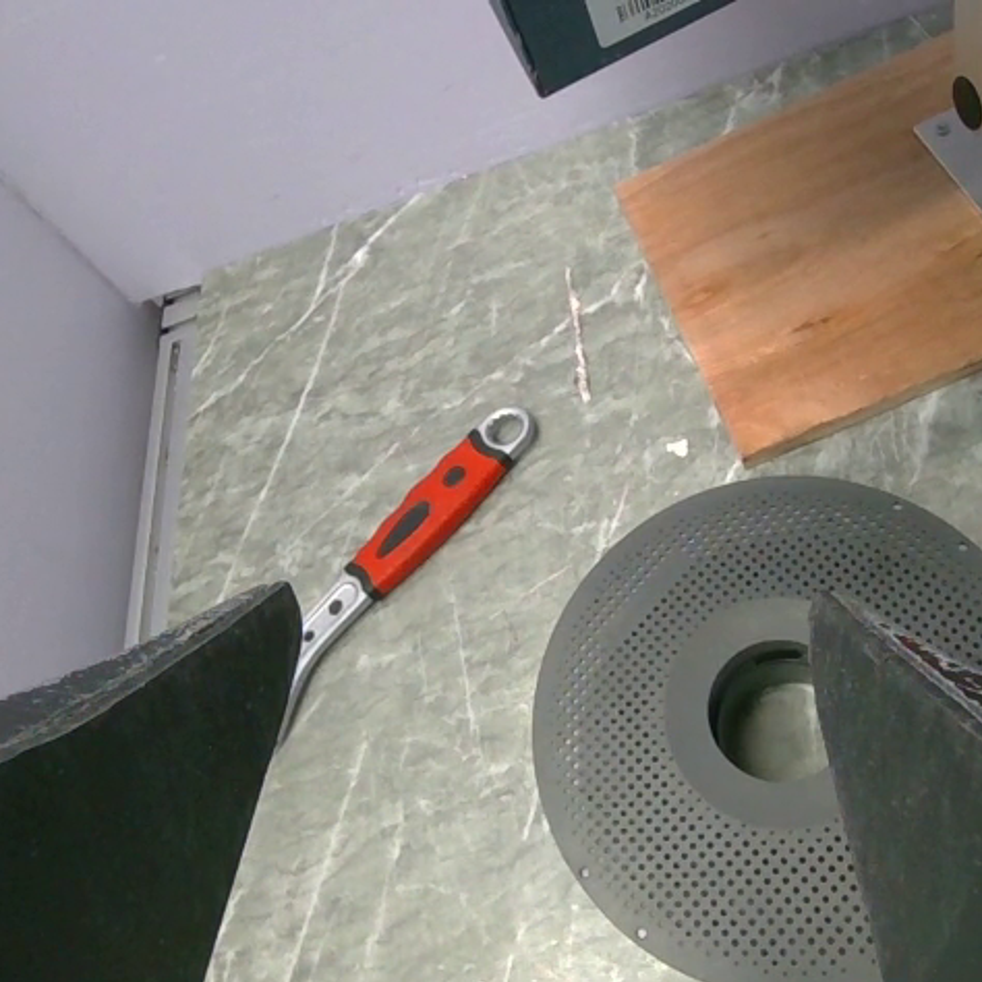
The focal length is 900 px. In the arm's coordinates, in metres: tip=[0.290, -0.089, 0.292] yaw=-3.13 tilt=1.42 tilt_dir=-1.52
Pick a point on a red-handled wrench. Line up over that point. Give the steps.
Red-handled wrench: at (450, 492)
Where the gripper would land: (725, 831)
Gap right in the image ≈ -0.147 m
Gap up in the image ≈ 0.193 m
Image right, in the arm's axes = (cos(yaw), sin(yaw)) = (cos(-3.13), sin(-3.13)) = (-1.000, -0.012)
Image up, in the arm's axes = (-sin(yaw), cos(yaw)) = (0.012, -1.000)
Move = gap right × image right + gap up × image up = -0.147 × (-1.000, -0.012) + 0.193 × (0.012, -1.000) = (0.149, -0.191) m
New position = tip + move = (0.290, -0.089) + (0.149, -0.191) = (0.439, -0.280) m
Distance to move = √(0.149² + (-0.191)²) = 0.242 m
Lined up before the move (within 0.02 m)? 0.242 ≥ 0.02, so no
